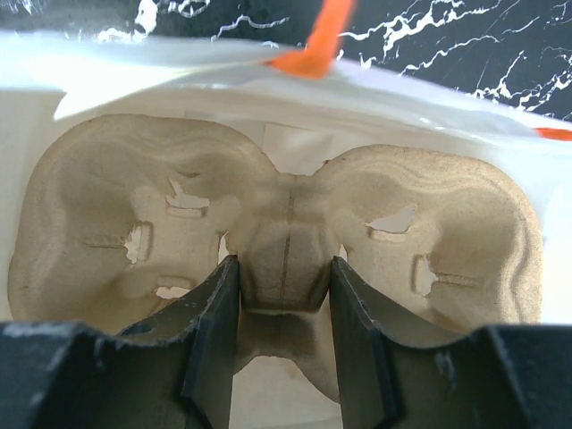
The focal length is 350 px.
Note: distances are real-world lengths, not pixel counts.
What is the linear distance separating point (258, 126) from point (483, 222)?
0.22 m

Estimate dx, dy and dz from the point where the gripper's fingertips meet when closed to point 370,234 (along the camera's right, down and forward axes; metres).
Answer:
(0.042, -0.011, 0.026)

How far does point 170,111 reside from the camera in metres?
0.30

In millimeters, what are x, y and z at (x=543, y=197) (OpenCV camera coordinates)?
(335, -28, 455)

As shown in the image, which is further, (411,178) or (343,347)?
(411,178)

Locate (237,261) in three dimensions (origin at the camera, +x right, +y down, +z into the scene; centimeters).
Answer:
(-2.0, 1.6, 13.4)

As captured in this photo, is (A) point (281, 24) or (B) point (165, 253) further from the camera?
(A) point (281, 24)

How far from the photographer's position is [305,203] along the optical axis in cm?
13.8

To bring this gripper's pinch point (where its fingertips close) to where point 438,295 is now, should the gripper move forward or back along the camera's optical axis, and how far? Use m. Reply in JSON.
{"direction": "forward", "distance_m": 0.022}

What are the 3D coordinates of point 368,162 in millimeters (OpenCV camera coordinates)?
(32, -23, 140)

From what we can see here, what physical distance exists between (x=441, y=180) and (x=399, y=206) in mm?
22

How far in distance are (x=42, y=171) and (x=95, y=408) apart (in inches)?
5.11

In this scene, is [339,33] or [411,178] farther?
[339,33]

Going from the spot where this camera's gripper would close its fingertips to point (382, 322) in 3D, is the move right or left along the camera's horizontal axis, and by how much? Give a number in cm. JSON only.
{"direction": "right", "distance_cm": 2.3}

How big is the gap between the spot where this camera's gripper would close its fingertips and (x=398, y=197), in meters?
0.06

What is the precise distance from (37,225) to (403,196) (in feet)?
0.49

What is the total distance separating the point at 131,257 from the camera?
17.0 cm

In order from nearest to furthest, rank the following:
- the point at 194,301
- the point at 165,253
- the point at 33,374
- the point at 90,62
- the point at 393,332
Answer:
the point at 33,374
the point at 393,332
the point at 194,301
the point at 165,253
the point at 90,62

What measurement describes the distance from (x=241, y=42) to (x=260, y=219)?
228 mm

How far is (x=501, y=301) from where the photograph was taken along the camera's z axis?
14.3 cm

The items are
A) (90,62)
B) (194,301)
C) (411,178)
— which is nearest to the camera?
(194,301)

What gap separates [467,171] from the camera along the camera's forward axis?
14.2 centimetres

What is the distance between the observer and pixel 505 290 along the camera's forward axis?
0.14 metres

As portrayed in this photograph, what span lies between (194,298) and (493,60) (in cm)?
43.1

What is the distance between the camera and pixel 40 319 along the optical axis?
0.449 feet

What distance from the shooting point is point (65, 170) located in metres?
0.14

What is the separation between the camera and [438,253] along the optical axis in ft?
0.57
